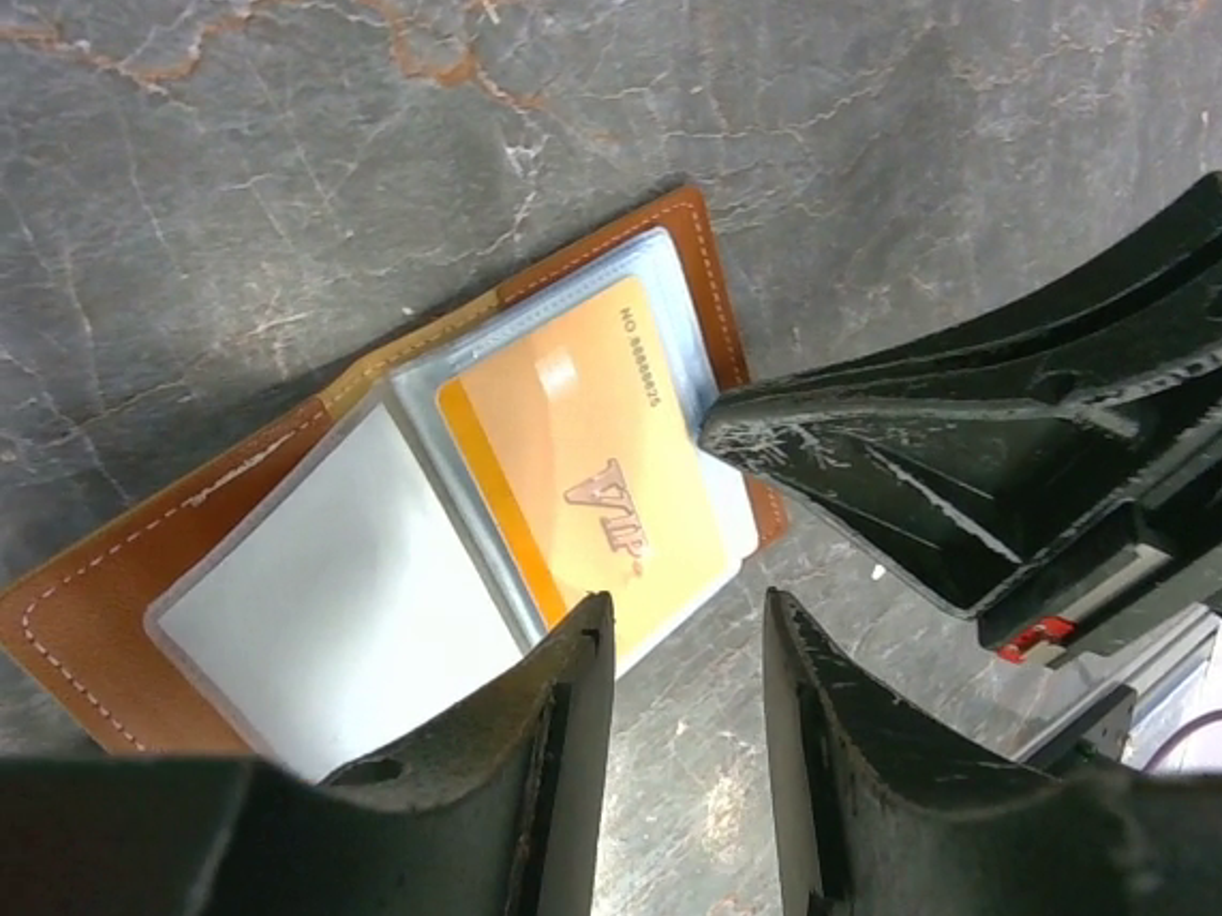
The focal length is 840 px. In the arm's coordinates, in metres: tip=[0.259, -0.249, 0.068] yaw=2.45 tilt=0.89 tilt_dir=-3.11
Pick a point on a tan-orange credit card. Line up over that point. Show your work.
Tan-orange credit card: pixel (568, 429)
Spot straight below the gripper: (532, 543)
Error right in the picture ~ 0.010 m
Error up in the picture ~ 0.024 m
Picture right, in the arm's axes = (cos(yaw), sin(yaw)) = (cos(2.45), sin(2.45)) = (-0.770, 0.638)
Picture up, in the arm's axes = (-sin(yaw), cos(yaw)) = (-0.638, -0.770)
Move = error right * picture right + error up * picture up = 0.010 * (-0.770, 0.638) + 0.024 * (-0.638, -0.770) = (-0.023, -0.012) m
Goal = tip + move = (0.259, -0.249) + (-0.023, -0.012) = (0.236, -0.261) m
Distance to move = sqrt((-0.023)**2 + (-0.012)**2) = 0.026 m
Lined up before the move (within 0.02 m)? 0.026 >= 0.02, so no
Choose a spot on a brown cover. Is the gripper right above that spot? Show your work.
Brown cover: pixel (73, 613)
Spot straight below the gripper: (532, 543)
Error right in the picture ~ -0.082 m
Error up in the picture ~ 0.008 m, ignoring height (the point only appears below the landing spot because of the viewpoint)
Picture right, in the arm's axes = (cos(yaw), sin(yaw)) = (cos(2.45), sin(2.45)) = (-0.770, 0.638)
Picture up, in the arm's axes = (-sin(yaw), cos(yaw)) = (-0.638, -0.770)
Move = error right * picture right + error up * picture up = -0.082 * (-0.770, 0.638) + 0.008 * (-0.638, -0.770) = (0.058, -0.058) m
Goal = tip + move = (0.259, -0.249) + (0.058, -0.058) = (0.317, -0.307) m
Distance to move = sqrt(0.058**2 + (-0.058)**2) = 0.082 m
Lined up (within 0.02 m)? 0.082 >= 0.02, so no
